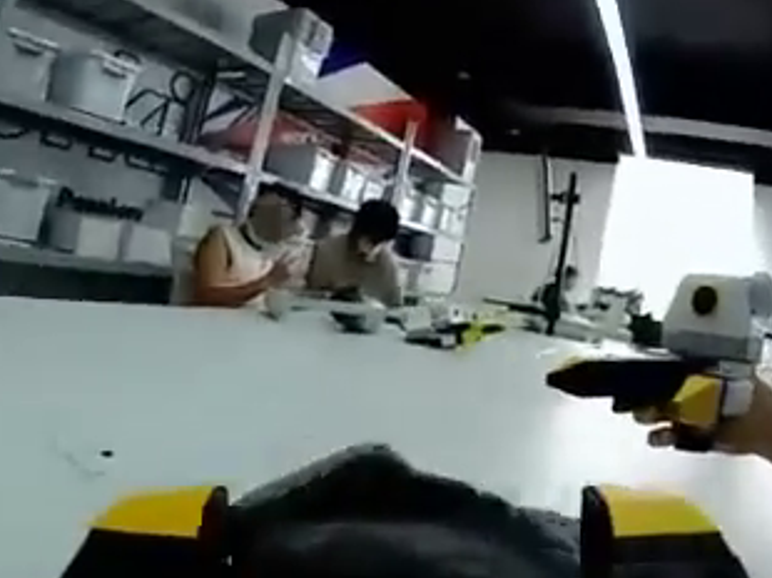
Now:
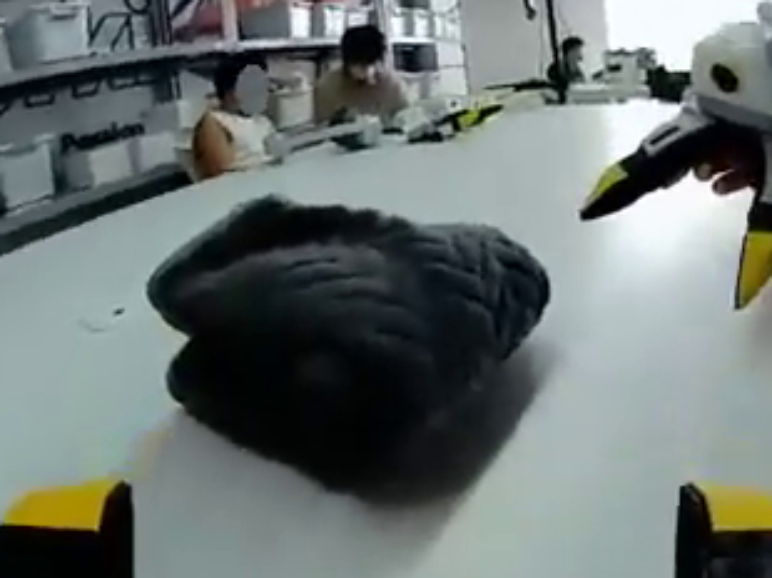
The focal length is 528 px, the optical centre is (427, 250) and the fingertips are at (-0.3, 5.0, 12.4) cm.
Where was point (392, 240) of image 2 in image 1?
[528, 548]
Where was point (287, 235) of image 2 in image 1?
[405, 507]
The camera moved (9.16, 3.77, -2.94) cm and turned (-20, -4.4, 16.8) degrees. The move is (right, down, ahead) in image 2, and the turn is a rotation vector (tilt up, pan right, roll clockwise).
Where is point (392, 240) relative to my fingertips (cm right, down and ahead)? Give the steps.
Match in image 1: (528, 548)
Lens distortion: too large to triangulate
Depth ≈ 23.9 cm
Right of the camera = (x - centre x) · depth / focal length = (392 - 427) · 23.9 / 528 = -1.6 cm
Down from the camera = (y - centre y) · depth / focal length = (240 - 250) · 23.9 / 528 = -0.5 cm
Offset = (right, down, depth) - fingertips = (-1.6, -0.5, 23.9) - (-0.3, 5.0, 12.4) = (-1.3, -5.5, 11.5) cm
Between the fingers? no
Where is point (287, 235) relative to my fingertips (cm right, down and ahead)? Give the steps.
Match in image 1: (405, 507)
Lens distortion: significant, but it mostly cancels in the depth
Corrected for the turn = (405, 507) rotated by (20, 4.4, -16.8) degrees = (488, 298)
Shift in x = 488 - 287 = 201 px
Pixels from centre = 488 - 427 = 61 px
Depth = (focal length · move right - pixels from centre · move ahead) / shift = (528 · 9.16 - 61 · (-2.94)) / 201 = (4836.48 - (-179.34)) / 201 = 5015.82 / 201 = 25.0 cm
Right of the camera ≈ -6.8 cm
Down from the camera ≈ -0.7 cm
Offset = (right, down, depth) - fingertips = (-6.8, -0.7, 25.0) - (-0.3, 5.0, 12.4) = (-6.5, -5.7, 12.6) cm
Between the fingers? no
